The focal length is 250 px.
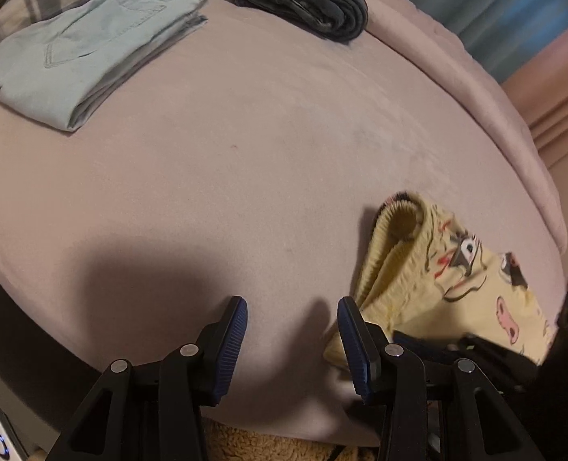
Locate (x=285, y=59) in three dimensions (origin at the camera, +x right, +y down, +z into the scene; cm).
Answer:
(0.0, -18.4, 22.3)

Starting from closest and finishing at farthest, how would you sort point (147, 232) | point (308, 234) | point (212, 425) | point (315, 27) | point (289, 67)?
point (212, 425)
point (147, 232)
point (308, 234)
point (289, 67)
point (315, 27)

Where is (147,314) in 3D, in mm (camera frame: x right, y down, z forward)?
(-66, 40, 102)

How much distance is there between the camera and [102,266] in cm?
10.2

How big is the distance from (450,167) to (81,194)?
0.374 m

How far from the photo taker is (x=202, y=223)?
130 millimetres

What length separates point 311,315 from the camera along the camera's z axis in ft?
0.432

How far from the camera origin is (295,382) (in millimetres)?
114

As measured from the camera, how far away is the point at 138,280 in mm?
107

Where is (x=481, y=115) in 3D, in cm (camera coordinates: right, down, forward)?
(48.8, -29.5, 43.2)

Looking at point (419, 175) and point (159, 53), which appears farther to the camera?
point (419, 175)

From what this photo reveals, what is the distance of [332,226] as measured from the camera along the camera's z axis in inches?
6.25

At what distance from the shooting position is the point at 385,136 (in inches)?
8.90

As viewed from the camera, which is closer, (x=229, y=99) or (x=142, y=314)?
(x=142, y=314)

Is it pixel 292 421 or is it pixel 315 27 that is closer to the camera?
pixel 292 421

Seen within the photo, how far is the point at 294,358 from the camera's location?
11.9cm

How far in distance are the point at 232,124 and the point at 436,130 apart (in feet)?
0.984

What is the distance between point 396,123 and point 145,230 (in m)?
0.270

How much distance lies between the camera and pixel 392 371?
6.5 cm

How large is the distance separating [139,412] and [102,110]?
7.26 inches

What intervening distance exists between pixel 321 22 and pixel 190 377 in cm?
40.4

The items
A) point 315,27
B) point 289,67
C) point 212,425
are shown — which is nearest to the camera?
point 212,425

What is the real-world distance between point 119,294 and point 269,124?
0.488 ft
